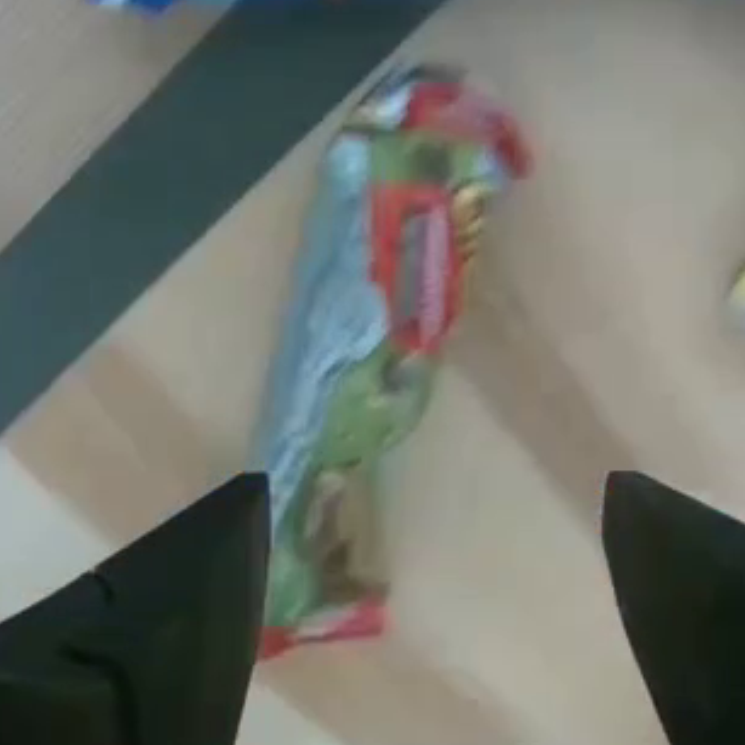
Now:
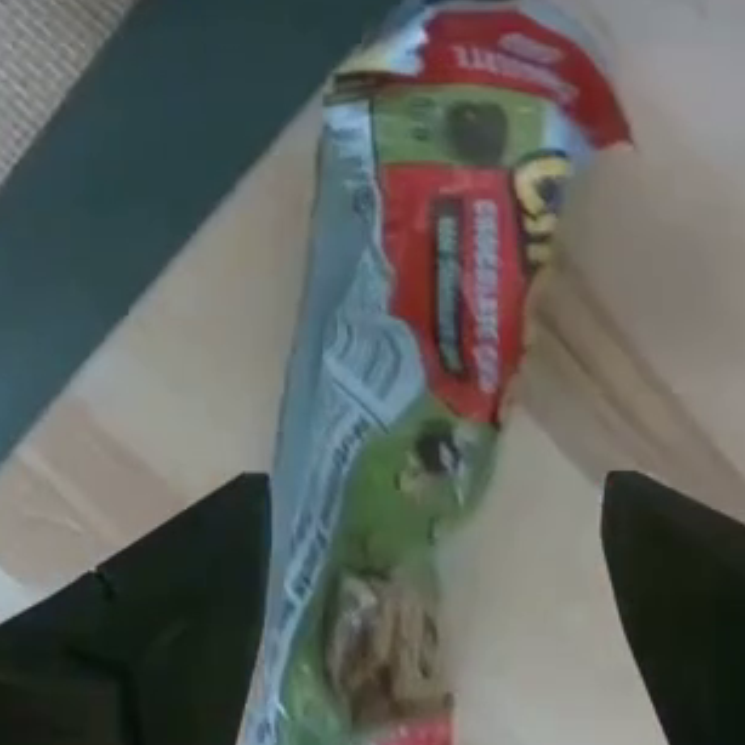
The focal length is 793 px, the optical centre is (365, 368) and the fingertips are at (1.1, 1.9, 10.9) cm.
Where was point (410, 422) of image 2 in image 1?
[375, 358]
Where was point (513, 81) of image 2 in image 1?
[457, 124]
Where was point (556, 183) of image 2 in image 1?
[484, 197]
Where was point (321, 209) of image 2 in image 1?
[318, 210]
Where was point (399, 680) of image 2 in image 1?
[351, 562]
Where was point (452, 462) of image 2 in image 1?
[404, 386]
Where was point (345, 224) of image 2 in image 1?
[338, 220]
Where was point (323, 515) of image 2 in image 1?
[311, 419]
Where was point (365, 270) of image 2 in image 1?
[351, 252]
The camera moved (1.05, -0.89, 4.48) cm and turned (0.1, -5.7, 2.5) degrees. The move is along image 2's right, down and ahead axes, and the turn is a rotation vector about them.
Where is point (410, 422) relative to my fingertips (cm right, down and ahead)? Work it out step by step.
In image 1: (375, 358)
Lens distortion: small
With the camera's turn undone = (375, 358) rotated by (-0.1, 5.7, -2.5) degrees = (454, 357)
Parallax in y = 357 - 422 = -65 px
Pixels from centre = 357 - 368 = -11 px
Depth = (focal length × move down - pixels from centre × move ahead) / parallax = (793 × (-0.89) - (-11) × 4.48) / (-65) = (-705.77 - (-49.28)) / (-65) = -656.49 / (-65) = 10.1 cm
Right of the camera = (x - centre x) × depth / focal length = (410 - 365) × 10.1 / 793 = 0.6 cm
Down from the camera = (y - centre y) × depth / focal length = (422 - 368) × 10.1 / 793 = 0.7 cm
Offset = (right, down, depth) - fingertips = (0.6, 0.7, 10.1) - (1.1, 1.9, 10.9) = (-0.5, -1.2, -0.8) cm
Between the fingers? maybe
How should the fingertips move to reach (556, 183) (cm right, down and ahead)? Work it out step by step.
In image 1: (484, 197)
Lens distortion: small
With the camera's turn undone = (484, 197) rotated by (-0.1, 5.7, -2.5) degrees = (558, 188)
Parallax in y = 188 - 183 = 5 px, too small to triangulate
Depth by eye ≈ 10.0 cm
Right of the camera = (x - centre x) × depth / focal length = (556 - 365) × 10.0 / 793 = 2.4 cm
Down from the camera = (y - centre y) × depth / focal length = (183 - 368) × 10.0 / 793 = -2.3 cm
Offset = (right, down, depth) - fingertips = (2.4, -2.3, 10.0) - (1.1, 1.9, 10.9) = (1.3, -4.2, -0.9) cm
Between the fingers? no
